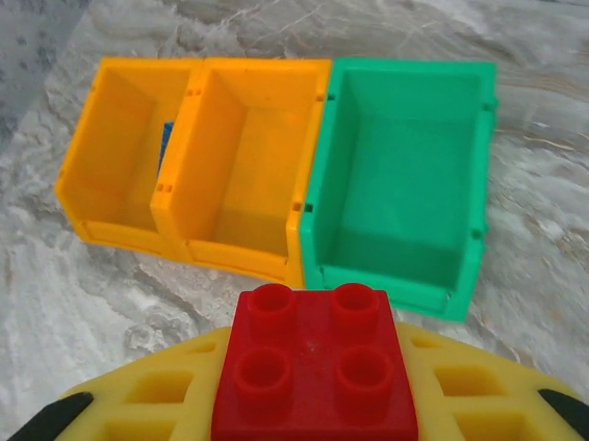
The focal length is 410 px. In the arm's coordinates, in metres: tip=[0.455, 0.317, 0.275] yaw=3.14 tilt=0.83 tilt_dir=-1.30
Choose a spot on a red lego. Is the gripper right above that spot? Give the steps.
Red lego: at (312, 372)
Where the gripper would land: (313, 345)
Gap right in the picture ~ 0.008 m
Gap up in the picture ~ -0.004 m
Picture right, in the arm's axes = (cos(yaw), sin(yaw)) = (cos(3.14), sin(3.14)) = (-1.000, 0.002)
Picture up, in the arm's axes = (-sin(yaw), cos(yaw)) = (-0.002, -1.000)
Move = gap right * picture right + gap up * picture up = 0.008 * (-1.000, 0.002) + (-0.004) * (-0.002, -1.000) = (-0.008, 0.004) m
New position = tip + move = (0.455, 0.317) + (-0.008, 0.004) = (0.447, 0.321) m
Length of the move = sqrt((-0.008)**2 + 0.004**2) = 0.009 m
Lined up (within 0.02 m)? 0.009 < 0.02, so yes
